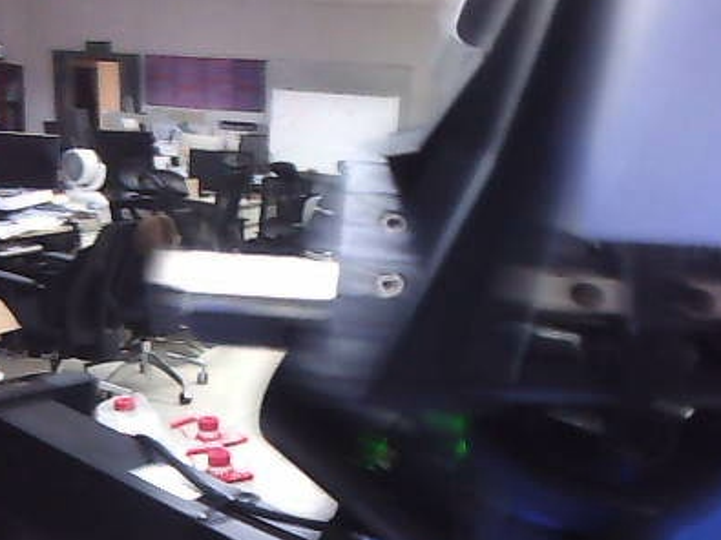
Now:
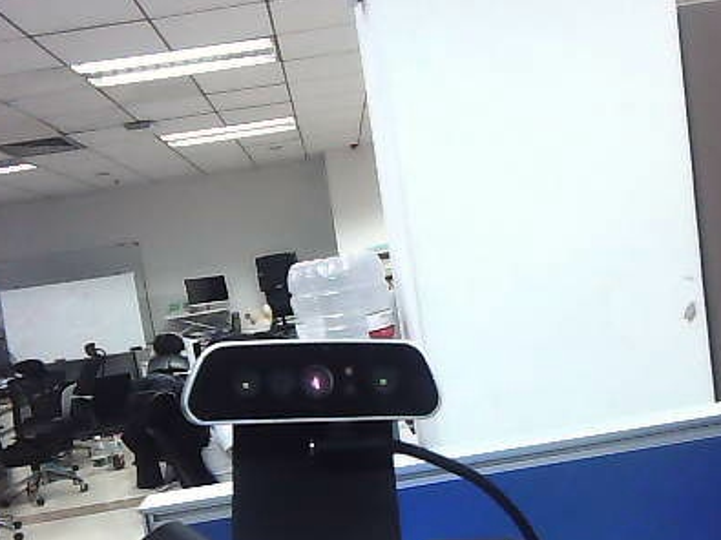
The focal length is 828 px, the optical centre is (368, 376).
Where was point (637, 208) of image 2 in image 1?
out of view
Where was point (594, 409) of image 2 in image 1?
out of view
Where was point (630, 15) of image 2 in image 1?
out of view
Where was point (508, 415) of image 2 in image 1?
out of view
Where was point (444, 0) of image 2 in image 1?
out of view
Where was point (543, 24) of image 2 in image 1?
out of view
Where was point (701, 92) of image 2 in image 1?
out of view
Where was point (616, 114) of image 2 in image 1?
out of view
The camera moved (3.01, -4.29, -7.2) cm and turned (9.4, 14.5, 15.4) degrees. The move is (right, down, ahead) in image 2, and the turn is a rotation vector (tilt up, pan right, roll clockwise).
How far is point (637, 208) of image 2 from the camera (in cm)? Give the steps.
In image 1: out of view, so can't triangulate
Depth by eye ≈ 171.6 cm
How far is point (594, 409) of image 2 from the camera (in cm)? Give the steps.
In image 1: out of view, so can't triangulate
Depth by eye ≈ 174.3 cm
